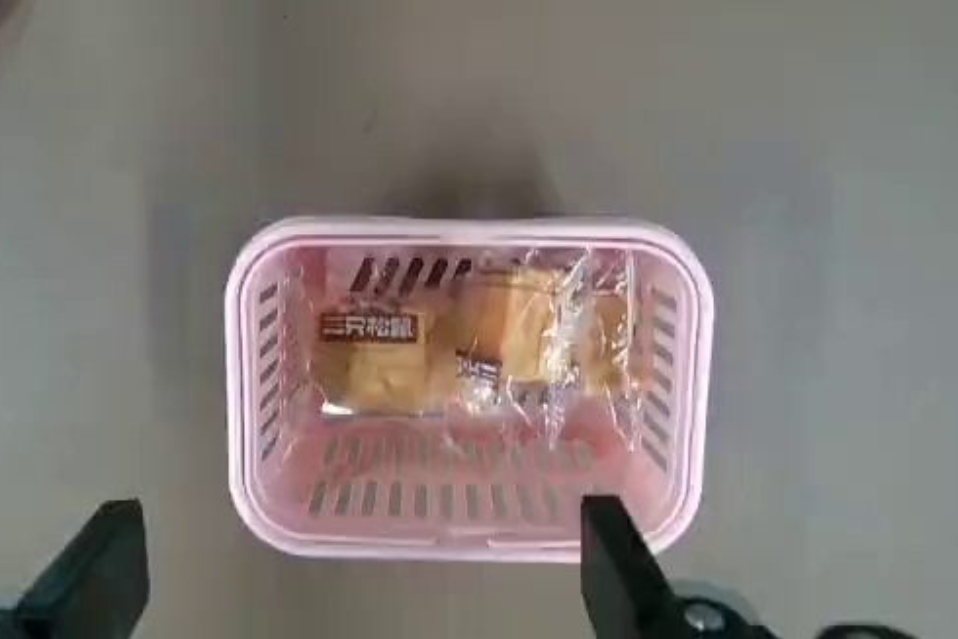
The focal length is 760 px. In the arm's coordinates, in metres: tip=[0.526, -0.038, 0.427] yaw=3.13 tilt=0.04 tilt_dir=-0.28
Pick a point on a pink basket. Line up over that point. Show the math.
Pink basket: pixel (468, 501)
Spot straight below the gripper: (422, 250)
Offset right in the picture ≈ 0.032 m
Offset up in the picture ≈ -0.155 m
Picture right, in the arm's axes = (cos(yaw), sin(yaw)) = (cos(3.13), sin(3.13)) = (-1.000, 0.012)
Picture up, in the arm's axes = (-sin(yaw), cos(yaw)) = (-0.012, -1.000)
Move = offset right × picture right + offset up × picture up = 0.032 × (-1.000, 0.012) + (-0.155) × (-0.012, -1.000) = (-0.030, 0.155) m
New position = tip + move = (0.526, -0.038) + (-0.030, 0.155) = (0.496, 0.117) m
Length of the move = √((-0.030)² + 0.155²) = 0.158 m
Lined up before moving (within 0.02 m)? 0.158 ≥ 0.02, so no
